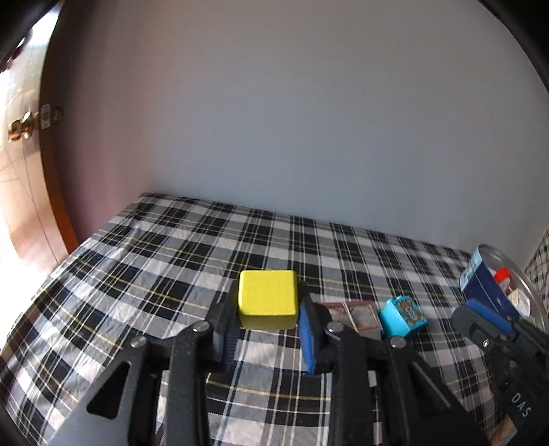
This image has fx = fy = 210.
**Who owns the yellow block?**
Can't tell from the photo.

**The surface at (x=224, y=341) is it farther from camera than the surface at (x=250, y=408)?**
no

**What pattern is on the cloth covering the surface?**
The cloth has a black and white plaid pattern.

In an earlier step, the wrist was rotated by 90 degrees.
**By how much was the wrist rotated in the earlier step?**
The wrist was rotated by 90 degrees.

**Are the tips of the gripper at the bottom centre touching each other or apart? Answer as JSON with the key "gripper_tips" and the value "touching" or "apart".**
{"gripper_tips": "apart"}

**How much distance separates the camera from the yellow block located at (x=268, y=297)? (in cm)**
9.8 centimetres

